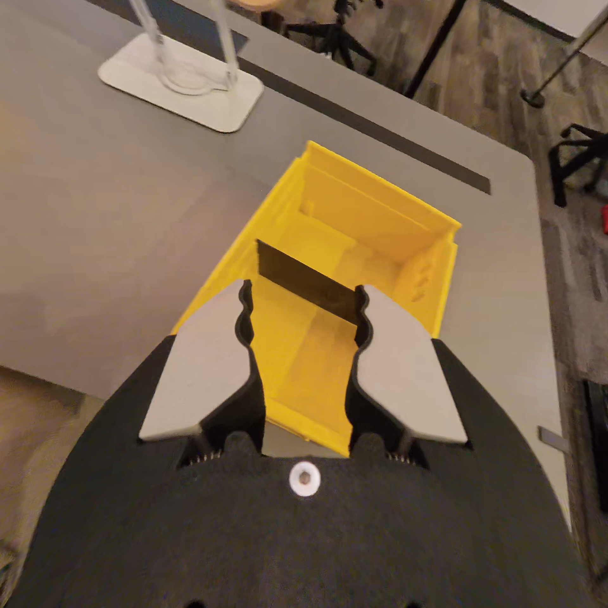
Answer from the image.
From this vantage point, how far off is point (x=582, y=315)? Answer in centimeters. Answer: Close to 147.0 centimeters.
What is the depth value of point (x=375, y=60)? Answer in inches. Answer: Point (x=375, y=60) sits about 70.4 inches away.
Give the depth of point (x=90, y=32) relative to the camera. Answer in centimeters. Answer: The depth is 43.0 centimeters.
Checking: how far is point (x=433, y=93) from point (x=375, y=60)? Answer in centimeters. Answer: Just about 55.2 centimeters.
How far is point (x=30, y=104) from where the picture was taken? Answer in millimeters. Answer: Roughly 356 millimeters.
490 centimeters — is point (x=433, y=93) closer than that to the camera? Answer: yep
